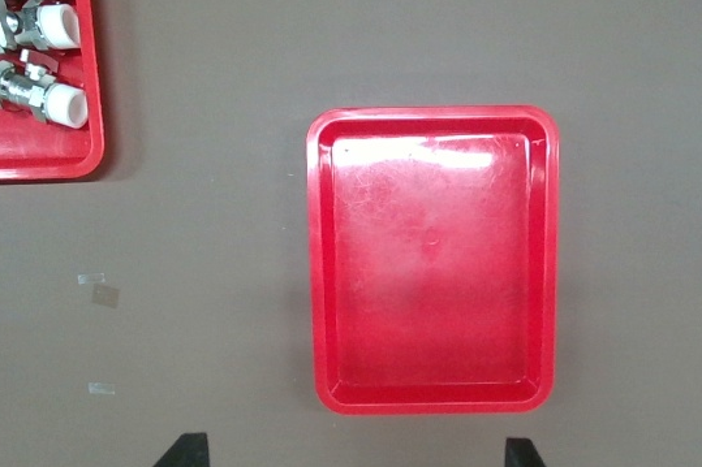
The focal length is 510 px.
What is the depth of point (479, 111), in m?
0.520
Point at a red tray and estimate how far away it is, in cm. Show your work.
Location: (434, 198)
Edge pixels: (432, 108), (437, 411)
Size in the image = sqrt((437 - 432)**2 + (411 - 108)**2) = 303 px
Physical size ~ 32.8 cm
Depth = focal length * physical size / size in the image = 510 * 32.8 / 303 = 55.2 cm
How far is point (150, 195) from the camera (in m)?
0.561
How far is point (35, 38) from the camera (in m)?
0.498
